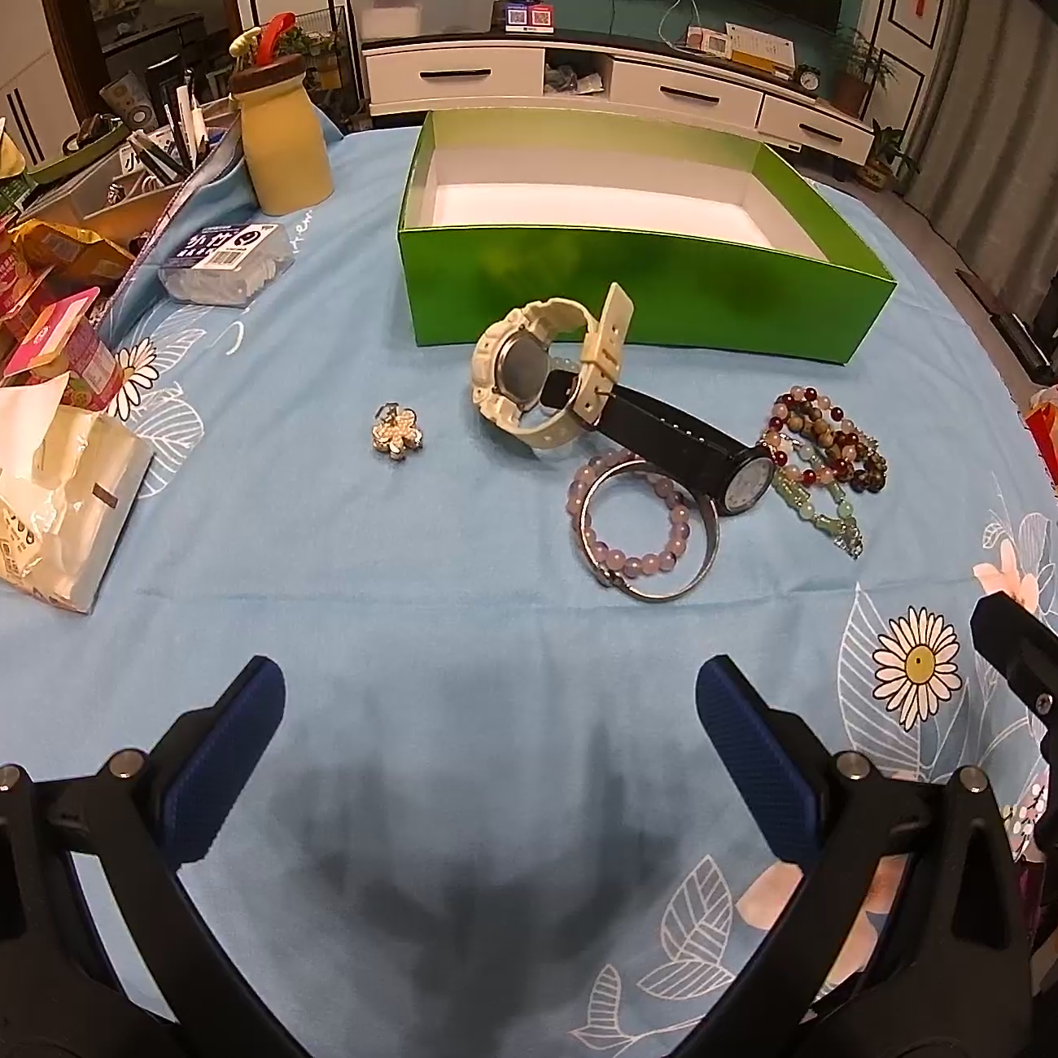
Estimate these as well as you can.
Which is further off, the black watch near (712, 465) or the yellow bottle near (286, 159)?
The yellow bottle
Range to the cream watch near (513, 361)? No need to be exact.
21 centimetres
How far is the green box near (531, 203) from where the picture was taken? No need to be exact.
32 centimetres
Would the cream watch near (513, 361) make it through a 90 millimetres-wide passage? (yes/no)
Yes
